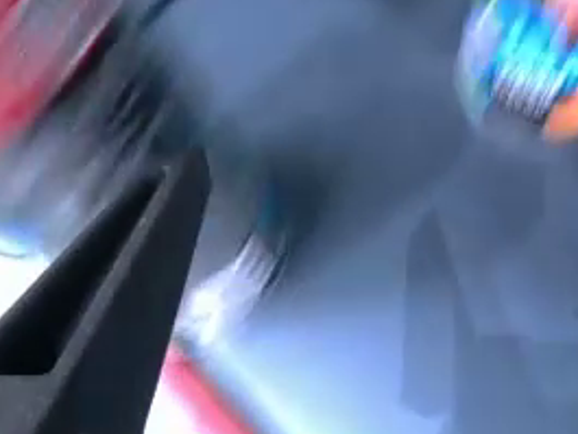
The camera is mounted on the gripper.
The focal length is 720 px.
Q: I'd like the distance from the camera to the surface at column 219, row 90.
A: 27.5 centimeters
Q: Estimate the distance from the camera to the surface at column 319, row 171.
A: 25.7 centimeters
Q: Between the surface at column 286, row 14 and the surface at column 522, row 51, which is nearer the lens?
A: The surface at column 522, row 51
